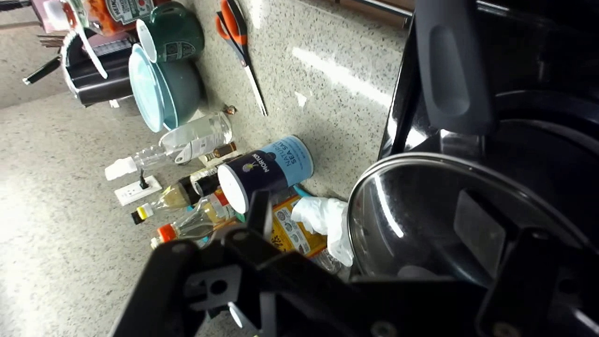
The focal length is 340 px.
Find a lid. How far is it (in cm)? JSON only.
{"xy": [142, 68], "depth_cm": 74.1}
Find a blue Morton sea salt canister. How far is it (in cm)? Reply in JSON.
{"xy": [275, 166], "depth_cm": 54.4}
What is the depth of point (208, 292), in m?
0.112
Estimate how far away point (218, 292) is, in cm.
11.4
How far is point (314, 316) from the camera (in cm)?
7.8
